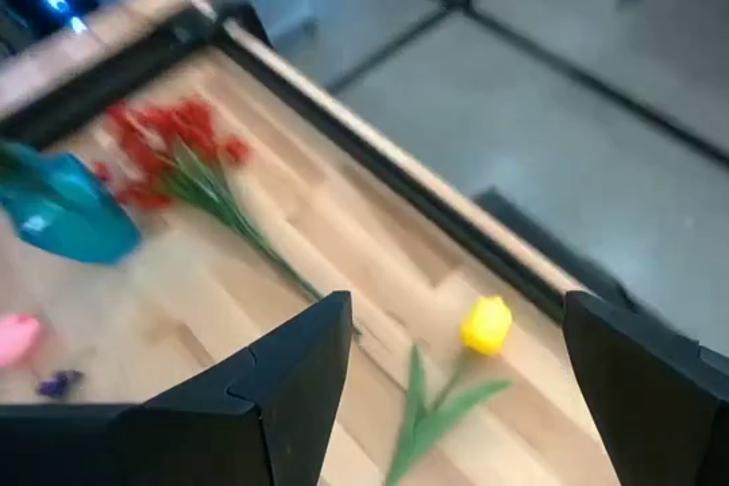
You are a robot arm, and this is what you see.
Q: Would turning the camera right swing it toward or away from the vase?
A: away from
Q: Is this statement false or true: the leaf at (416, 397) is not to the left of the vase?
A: true
